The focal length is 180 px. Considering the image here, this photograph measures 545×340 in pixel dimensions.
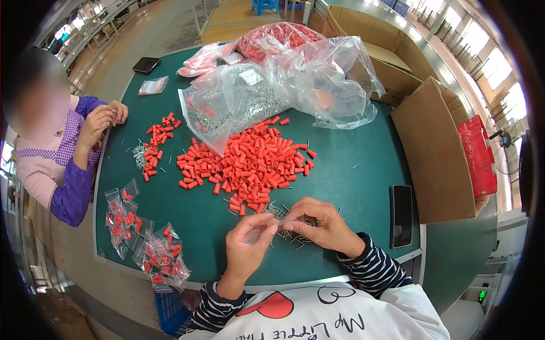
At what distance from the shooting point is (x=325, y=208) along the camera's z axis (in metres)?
0.254

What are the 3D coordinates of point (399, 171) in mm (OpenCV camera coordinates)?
(364, -3, 381)

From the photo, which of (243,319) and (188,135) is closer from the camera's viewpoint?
(243,319)

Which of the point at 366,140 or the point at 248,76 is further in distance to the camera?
the point at 366,140

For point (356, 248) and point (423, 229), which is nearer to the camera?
point (356, 248)

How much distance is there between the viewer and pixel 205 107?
409 mm

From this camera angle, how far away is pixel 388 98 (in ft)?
1.344

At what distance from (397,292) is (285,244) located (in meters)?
0.258

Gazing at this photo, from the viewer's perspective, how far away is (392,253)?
315 mm

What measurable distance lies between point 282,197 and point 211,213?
15.3 centimetres

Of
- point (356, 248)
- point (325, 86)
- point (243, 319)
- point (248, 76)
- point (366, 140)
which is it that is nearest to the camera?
point (243, 319)

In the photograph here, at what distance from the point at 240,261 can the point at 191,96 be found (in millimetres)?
358

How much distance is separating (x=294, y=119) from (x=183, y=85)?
35.6 cm

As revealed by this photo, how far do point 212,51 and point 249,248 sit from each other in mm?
551

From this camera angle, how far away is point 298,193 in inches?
14.40

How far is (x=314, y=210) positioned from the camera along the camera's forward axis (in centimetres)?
25.9

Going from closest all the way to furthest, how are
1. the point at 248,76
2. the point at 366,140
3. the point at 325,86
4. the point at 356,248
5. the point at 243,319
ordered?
the point at 243,319
the point at 356,248
the point at 325,86
the point at 248,76
the point at 366,140

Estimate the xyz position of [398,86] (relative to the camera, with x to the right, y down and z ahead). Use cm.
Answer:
(38.4, -25.4, 35.4)

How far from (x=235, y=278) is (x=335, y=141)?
0.368 metres

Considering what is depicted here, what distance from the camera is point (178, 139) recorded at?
395 millimetres

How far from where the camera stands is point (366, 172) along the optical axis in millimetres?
381

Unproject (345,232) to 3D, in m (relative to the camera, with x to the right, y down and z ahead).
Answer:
(0.126, 0.096, 0.252)

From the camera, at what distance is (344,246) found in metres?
0.247
